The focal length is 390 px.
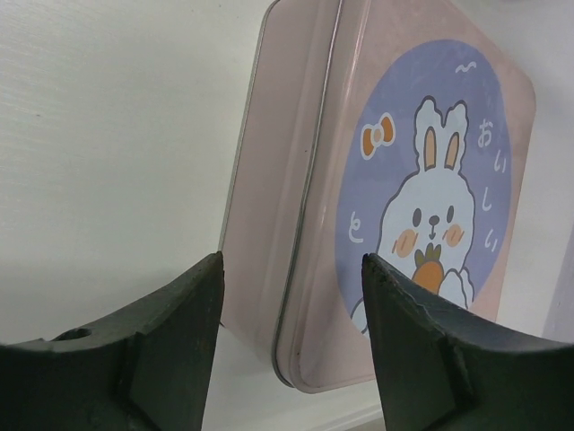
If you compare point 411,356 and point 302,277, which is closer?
point 411,356

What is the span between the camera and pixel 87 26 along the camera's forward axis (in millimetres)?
150

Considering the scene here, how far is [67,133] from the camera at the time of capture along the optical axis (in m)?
0.153

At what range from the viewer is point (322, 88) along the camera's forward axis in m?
0.150

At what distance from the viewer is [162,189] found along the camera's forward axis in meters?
0.178

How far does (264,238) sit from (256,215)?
0.012 m

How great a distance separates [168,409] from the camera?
85mm

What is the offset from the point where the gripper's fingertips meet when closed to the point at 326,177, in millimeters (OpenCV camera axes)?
(13, -32, 2)

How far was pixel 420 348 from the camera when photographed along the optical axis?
0.080m

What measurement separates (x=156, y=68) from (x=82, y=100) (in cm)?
3.3

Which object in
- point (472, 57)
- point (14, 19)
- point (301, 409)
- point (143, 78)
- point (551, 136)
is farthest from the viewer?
point (551, 136)

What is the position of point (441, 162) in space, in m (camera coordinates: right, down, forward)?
(0.082, -0.028, 0.203)

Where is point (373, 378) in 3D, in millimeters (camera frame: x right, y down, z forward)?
(43, 80, 189)

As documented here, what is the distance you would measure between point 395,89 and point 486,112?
0.083m

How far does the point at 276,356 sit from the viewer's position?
0.514 ft

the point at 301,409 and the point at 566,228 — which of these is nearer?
the point at 301,409

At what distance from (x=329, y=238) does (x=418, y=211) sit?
63mm

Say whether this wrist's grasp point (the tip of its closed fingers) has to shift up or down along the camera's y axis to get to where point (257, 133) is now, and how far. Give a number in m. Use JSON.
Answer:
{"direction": "up", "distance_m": 0.055}

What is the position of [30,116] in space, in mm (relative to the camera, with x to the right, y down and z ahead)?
(-95, -37, 145)

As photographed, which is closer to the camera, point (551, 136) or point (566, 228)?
point (551, 136)

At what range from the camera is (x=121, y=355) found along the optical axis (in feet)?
0.207

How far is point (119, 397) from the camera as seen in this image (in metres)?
0.062

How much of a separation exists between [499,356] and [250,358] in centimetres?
19.8

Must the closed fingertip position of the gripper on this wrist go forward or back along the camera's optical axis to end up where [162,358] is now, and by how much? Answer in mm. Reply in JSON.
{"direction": "back", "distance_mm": 68}

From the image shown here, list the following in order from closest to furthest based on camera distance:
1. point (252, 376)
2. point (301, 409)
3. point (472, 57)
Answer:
point (472, 57), point (252, 376), point (301, 409)

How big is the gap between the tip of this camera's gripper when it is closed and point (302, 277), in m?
0.009

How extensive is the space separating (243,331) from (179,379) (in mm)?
84
